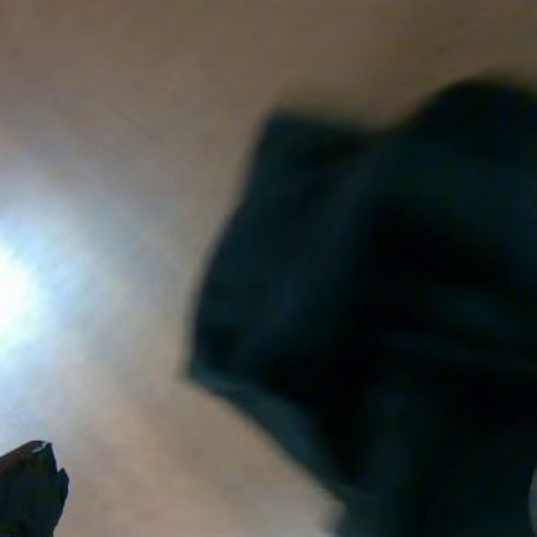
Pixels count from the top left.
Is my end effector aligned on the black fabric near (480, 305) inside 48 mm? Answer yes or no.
No.
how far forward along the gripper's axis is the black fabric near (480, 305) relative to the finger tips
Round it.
14 cm ahead.
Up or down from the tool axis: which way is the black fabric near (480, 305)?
The gripper should go down.
